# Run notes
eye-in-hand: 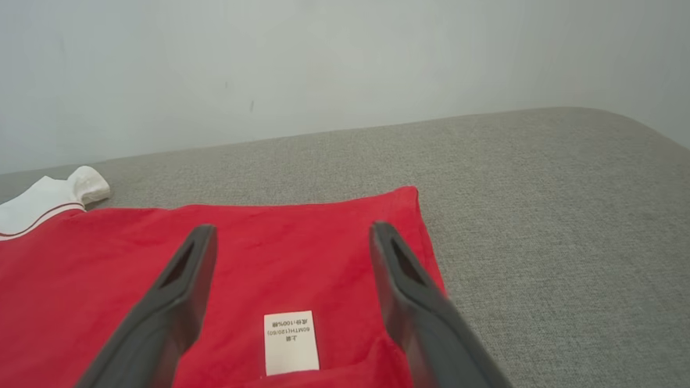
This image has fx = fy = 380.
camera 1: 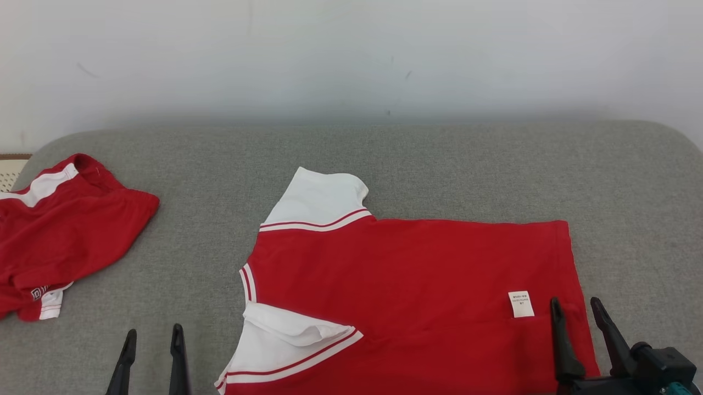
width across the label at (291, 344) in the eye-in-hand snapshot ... 2.5 cm.
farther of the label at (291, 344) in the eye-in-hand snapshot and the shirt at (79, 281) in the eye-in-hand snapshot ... The shirt.
